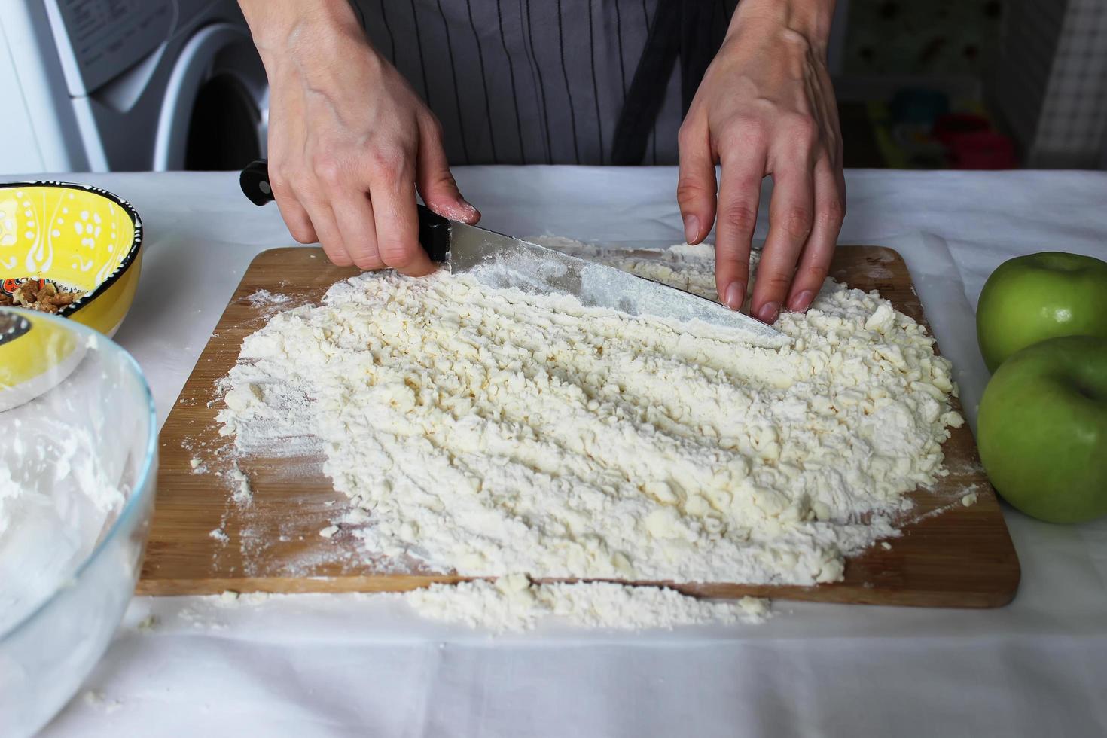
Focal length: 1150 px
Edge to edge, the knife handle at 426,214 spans 0.02 metres.
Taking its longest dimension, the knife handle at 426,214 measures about 0.12 metres.
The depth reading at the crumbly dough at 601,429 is 0.55 metres.
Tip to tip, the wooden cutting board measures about 0.38 metres.
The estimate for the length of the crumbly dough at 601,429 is 0.34 metres.
